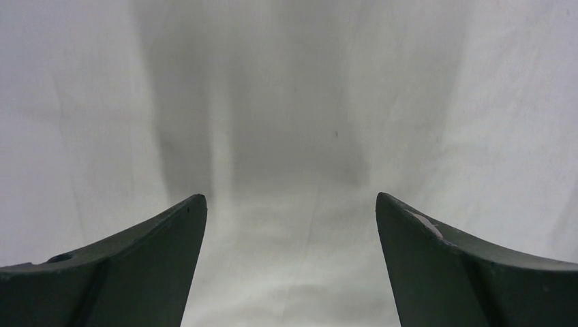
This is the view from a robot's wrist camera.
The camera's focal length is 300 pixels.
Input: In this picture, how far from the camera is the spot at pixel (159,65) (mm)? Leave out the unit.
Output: 132
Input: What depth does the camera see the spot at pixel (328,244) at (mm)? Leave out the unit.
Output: 175
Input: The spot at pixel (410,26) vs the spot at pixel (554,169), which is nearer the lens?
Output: spot at pixel (410,26)
